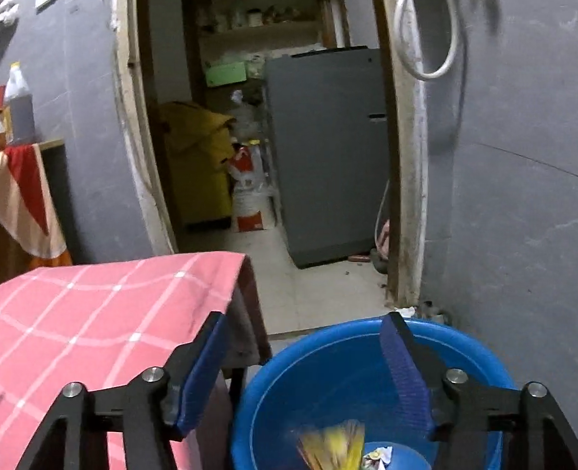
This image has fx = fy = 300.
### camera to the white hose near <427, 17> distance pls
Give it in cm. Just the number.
52.7

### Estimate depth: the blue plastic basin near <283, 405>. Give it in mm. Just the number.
297

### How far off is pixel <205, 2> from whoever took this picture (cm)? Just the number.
145.5

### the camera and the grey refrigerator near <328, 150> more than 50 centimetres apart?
Yes

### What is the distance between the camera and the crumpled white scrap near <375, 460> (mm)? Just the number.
368

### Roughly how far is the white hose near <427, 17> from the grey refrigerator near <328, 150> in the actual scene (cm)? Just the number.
61.0

